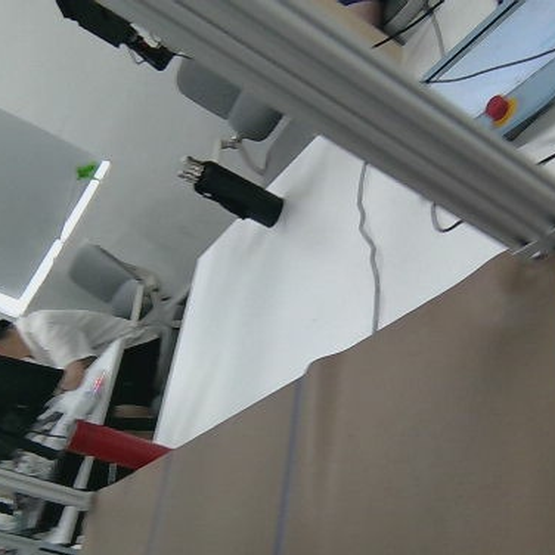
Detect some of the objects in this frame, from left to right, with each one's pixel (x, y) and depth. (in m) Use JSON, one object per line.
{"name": "red cylinder", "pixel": [102, 443], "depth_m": 1.353}
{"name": "black cylindrical device", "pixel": [213, 180], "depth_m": 1.398}
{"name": "red emergency stop button", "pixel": [499, 108], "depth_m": 0.822}

